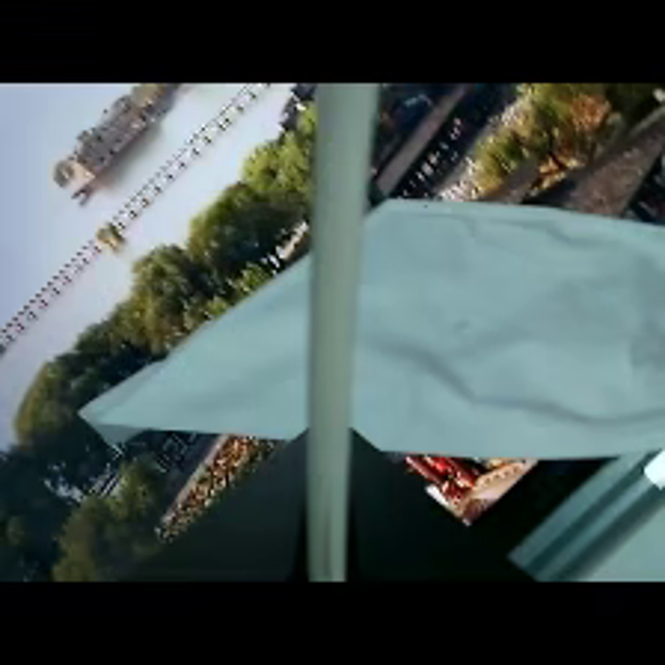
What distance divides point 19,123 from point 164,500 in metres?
0.254

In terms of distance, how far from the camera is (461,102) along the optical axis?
42.3cm

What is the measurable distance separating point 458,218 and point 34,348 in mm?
280

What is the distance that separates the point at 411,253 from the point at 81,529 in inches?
11.11

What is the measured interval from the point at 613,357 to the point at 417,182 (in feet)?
0.520

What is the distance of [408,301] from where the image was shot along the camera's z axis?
420mm

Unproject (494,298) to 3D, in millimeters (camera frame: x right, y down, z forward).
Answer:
(110, -27, 426)

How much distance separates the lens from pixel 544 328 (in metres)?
0.428

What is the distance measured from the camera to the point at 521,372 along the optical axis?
431mm

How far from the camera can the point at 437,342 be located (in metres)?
0.427

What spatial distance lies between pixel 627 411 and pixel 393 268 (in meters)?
0.168

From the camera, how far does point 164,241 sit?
1.445 feet

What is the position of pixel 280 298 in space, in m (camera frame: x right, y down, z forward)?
(-0.017, -0.026, 0.410)

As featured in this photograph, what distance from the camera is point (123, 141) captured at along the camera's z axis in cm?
43.2

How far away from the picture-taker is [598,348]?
16.89 inches

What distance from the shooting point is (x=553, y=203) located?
0.431m

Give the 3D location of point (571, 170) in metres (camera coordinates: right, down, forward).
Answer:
(0.158, -0.104, 0.429)
